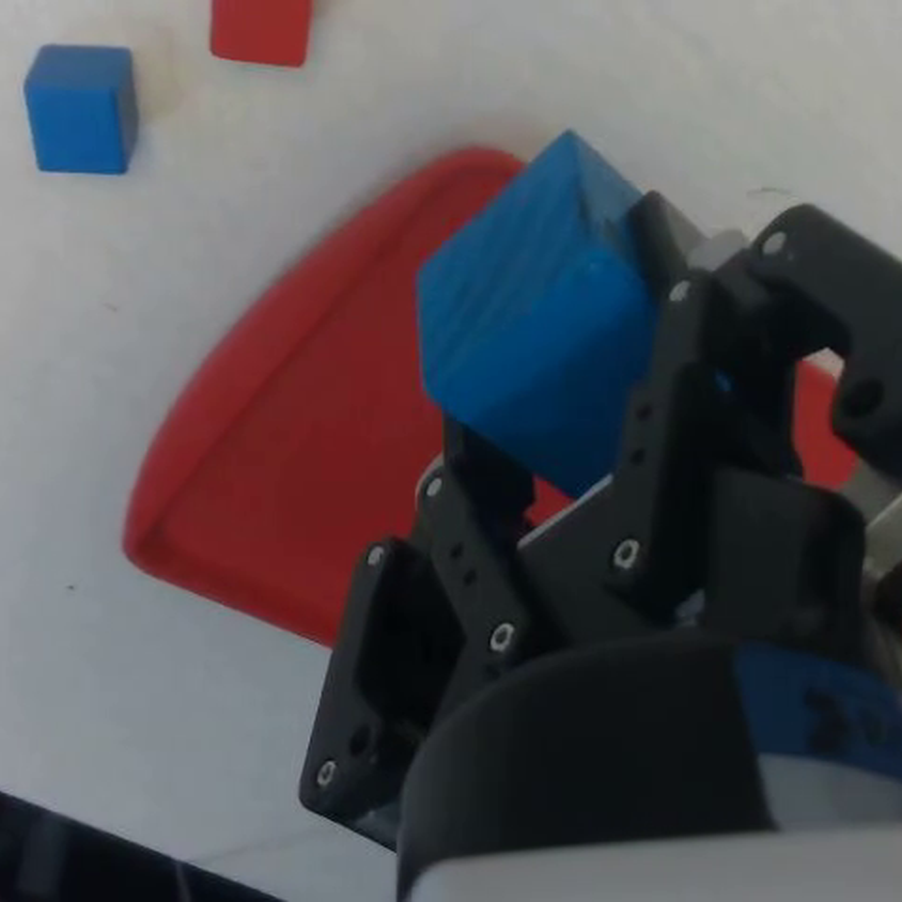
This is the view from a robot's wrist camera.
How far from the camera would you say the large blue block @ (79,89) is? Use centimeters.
About 35.0 cm
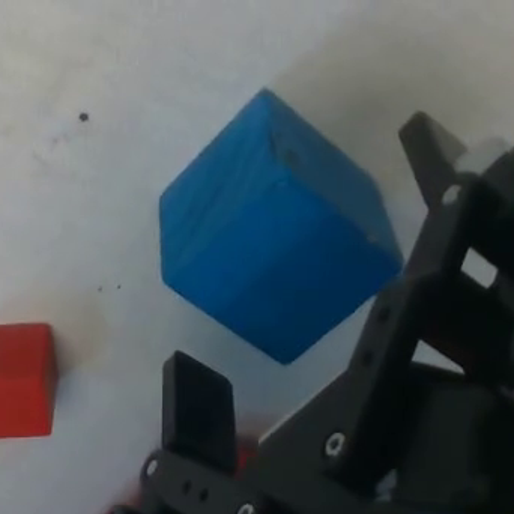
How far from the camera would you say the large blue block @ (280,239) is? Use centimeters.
About 24.7 cm
